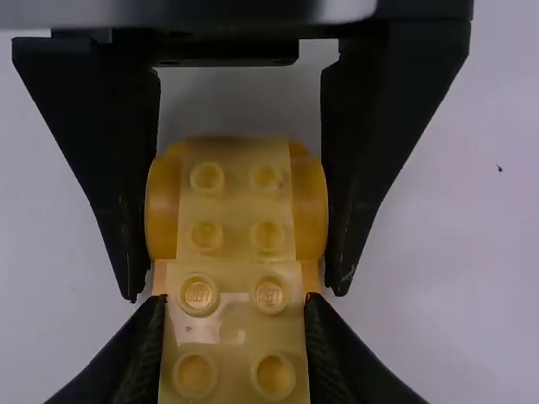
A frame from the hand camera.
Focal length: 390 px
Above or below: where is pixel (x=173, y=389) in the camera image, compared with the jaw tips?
below
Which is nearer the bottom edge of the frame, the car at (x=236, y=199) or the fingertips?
the fingertips
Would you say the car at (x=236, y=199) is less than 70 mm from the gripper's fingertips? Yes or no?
yes
